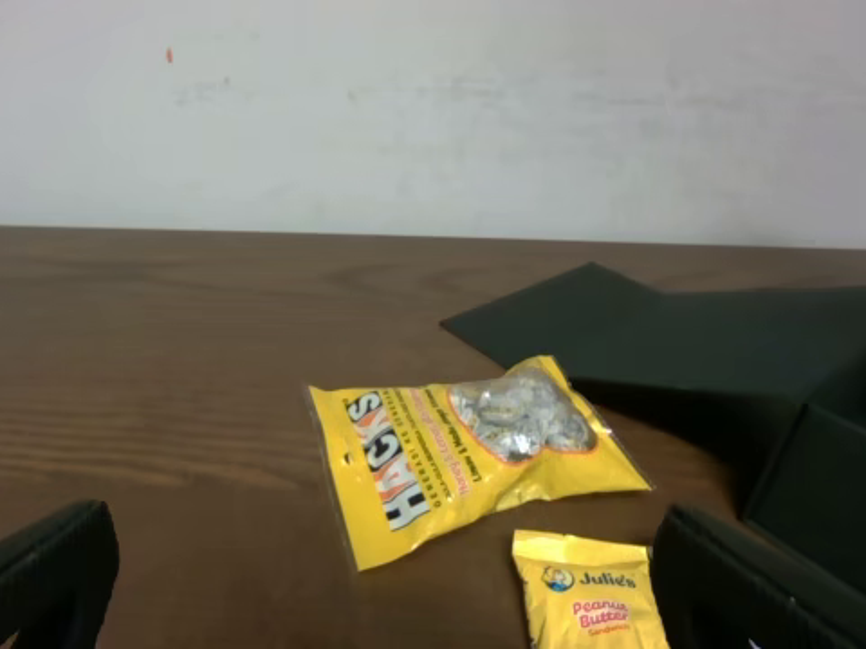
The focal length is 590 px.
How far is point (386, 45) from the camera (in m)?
0.541
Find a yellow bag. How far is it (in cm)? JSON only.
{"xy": [444, 451], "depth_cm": 30.1}
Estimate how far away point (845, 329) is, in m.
0.334
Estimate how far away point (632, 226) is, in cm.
63.0
